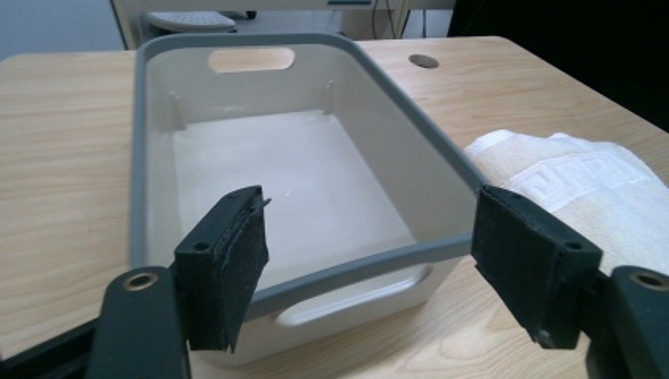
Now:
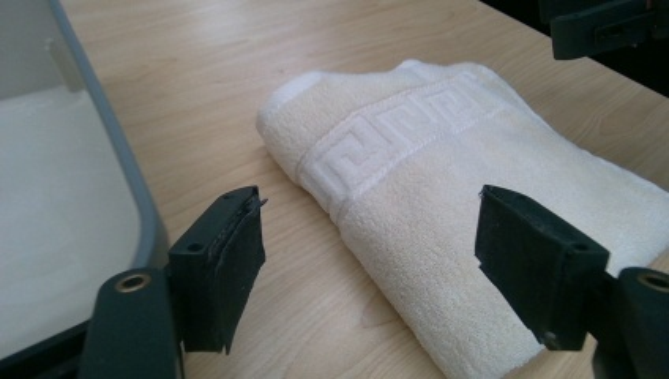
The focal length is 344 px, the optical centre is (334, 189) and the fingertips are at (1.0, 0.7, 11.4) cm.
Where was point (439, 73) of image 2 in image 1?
[589, 146]
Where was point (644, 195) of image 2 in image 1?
out of view
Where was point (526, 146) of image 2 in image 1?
[665, 206]
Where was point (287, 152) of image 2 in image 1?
[491, 179]
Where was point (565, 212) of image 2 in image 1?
out of view
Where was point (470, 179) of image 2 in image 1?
[631, 217]
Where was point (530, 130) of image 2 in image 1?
[668, 197]
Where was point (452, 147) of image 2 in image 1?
[612, 195]
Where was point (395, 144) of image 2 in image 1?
[571, 186]
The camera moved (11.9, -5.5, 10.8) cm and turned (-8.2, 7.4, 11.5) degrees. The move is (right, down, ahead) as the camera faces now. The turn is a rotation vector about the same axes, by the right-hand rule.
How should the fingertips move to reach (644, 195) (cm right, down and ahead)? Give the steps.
In image 1: out of view, so can't triangulate
Depth: about 18.7 cm
Right of the camera: about 17.0 cm
Down from the camera: about 0.3 cm
From the fingertips = (right, down, depth) - fingertips = (17.0, 0.3, 18.7) - (1.0, 0.7, 11.4) = (16.0, -0.4, 7.3) cm
Would the fingertips close on that exact spot? no
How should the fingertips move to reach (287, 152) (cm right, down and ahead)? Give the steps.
In image 1: (491, 179)
Lens distortion: small
Without the rotation = (491, 179) rotated by (8.2, -7.4, -11.5) degrees = (433, 105)
Parallax in x = 433 - 287 = 146 px
Pixels from centre = 433 - 334 = 99 px
Depth = (focal length * move right - pixels from centre * move ahead) / parallax = (344 * 11.9 - 99 * 10.8) / 146 = (4093.6 - 1069.2) / 146 = 3024.4 / 146 = 20.7 cm
Right of the camera = (x - centre x) * depth / focal length = (287 - 334) * 20.7 / 344 = -2.8 cm
Down from the camera = (y - centre y) * depth / focal length = (152 - 189) * 20.7 / 344 = -2.2 cm
From the fingertips = (right, down, depth) - fingertips = (-2.8, -2.2, 20.7) - (1.0, 0.7, 11.4) = (-3.8, -2.9, 9.3) cm
Would the fingertips close on that exact spot? no
